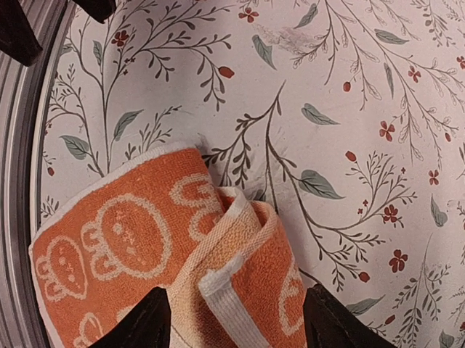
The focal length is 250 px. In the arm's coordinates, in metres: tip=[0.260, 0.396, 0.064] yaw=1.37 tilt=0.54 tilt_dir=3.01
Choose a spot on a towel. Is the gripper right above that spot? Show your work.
Towel: at (154, 225)
Spot straight below the gripper: (237, 297)
Offset right in the picture: about -0.043 m
Offset up in the picture: about 0.028 m
Picture right, in the arm's axes = (cos(yaw), sin(yaw)) = (cos(1.37), sin(1.37)) = (0.199, 0.980)
Picture up, in the arm's axes = (-sin(yaw), cos(yaw)) = (-0.980, 0.199)
Move = offset right * picture right + offset up * picture up = -0.043 * (0.199, 0.980) + 0.028 * (-0.980, 0.199) = (-0.036, -0.037) m
Target = tip + move = (0.260, 0.396) + (-0.036, -0.037) = (0.224, 0.359) m
Distance to move = sqrt((-0.036)^2 + (-0.037)^2) = 0.052 m
Lined up (within 0.02 m)? 0.052 >= 0.02, so no
